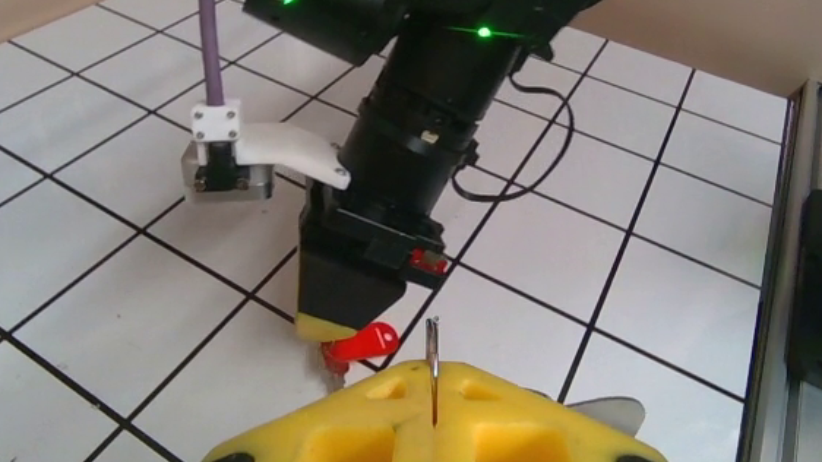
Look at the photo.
Query: How far is the red tag @ column 376, row 339 laterally from where the fingertips are (mm)? Roughly is fine. Just the number. Positive means right.
Result: -29
Query: How far forward must the end effector still travel before its fingertips come level with the red tag @ column 376, row 339 (mm)? Roughly is fine. Just the number.
Result: 196
